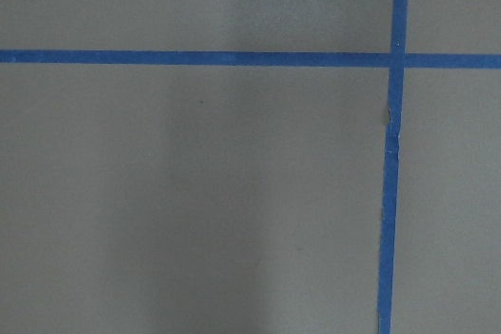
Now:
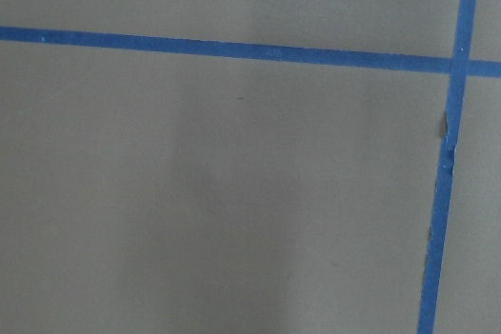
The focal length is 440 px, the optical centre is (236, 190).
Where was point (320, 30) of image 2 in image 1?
[269, 35]
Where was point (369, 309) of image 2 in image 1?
[332, 288]
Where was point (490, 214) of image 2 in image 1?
[434, 192]
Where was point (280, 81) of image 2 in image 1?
[236, 83]
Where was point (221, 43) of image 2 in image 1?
[180, 52]
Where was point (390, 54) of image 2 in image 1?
[334, 53]
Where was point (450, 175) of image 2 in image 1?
[396, 159]
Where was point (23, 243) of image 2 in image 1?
[8, 250]
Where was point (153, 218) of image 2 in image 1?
[128, 218]
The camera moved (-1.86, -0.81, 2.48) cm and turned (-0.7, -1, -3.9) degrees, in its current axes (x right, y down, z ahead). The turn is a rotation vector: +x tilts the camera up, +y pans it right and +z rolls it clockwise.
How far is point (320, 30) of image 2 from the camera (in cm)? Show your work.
Match in image 1: (269, 35)
Lens distortion: small
With the camera's turn undone = (269, 35) rotated by (0.7, 1, 3.9) degrees = (288, 32)
Disparity in x = 288 − 320 = -32 px
Pixels from centre = 288 − 236 = 52 px
Depth = (focal length × move right − pixels from centre × move ahead) ÷ disparity = (440 × (-1.86) − 52 × 2.48) ÷ (-32) = (-818.4 − 128.96) ÷ (-32) = -947.36 ÷ (-32) = 29.6 cm
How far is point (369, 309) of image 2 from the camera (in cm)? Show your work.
Match in image 1: (332, 288)
Lens distortion: small
With the camera's turn undone = (332, 288) rotated by (0.7, 1, 3.9) degrees = (333, 289)
Disparity in x = 333 − 369 = -36 px
Pixels from centre = 333 − 236 = 97 px
Depth = (focal length × move right − pixels from centre × move ahead) ÷ disparity = (440 × (-1.86) − 97 × 2.48) ÷ (-36) = (-818.4 − 240.56) ÷ (-36) = -1058.96 ÷ (-36) = 29.4 cm
